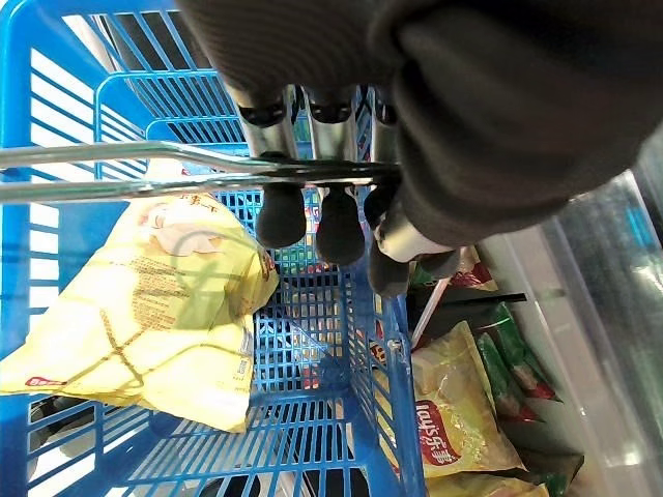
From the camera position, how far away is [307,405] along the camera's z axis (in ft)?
1.248

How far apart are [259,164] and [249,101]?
0.067 ft

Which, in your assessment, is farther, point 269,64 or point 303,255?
point 303,255

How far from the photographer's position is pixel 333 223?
11.9cm

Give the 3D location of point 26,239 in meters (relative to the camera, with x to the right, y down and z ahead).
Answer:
(-0.208, -0.018, 0.216)

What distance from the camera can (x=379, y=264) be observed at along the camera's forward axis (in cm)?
12.4

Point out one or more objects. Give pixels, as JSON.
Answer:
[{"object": "yellow snack bag", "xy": [155, 321]}]

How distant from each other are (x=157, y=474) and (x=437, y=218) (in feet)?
1.143

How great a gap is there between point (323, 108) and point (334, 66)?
0.035 m

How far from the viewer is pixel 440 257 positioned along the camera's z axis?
0.400 feet

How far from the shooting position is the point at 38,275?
0.737 ft

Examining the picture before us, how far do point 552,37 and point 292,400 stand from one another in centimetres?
40.8

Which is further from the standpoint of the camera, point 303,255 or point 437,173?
point 303,255

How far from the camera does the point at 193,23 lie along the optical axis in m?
0.060

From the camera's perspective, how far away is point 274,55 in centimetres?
6.6

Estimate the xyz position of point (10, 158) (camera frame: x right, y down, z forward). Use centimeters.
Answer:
(-9.1, -3.0, 8.9)

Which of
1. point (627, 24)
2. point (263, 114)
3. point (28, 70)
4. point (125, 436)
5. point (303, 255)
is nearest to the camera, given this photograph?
point (627, 24)

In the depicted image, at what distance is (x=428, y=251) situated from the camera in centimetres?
9.6
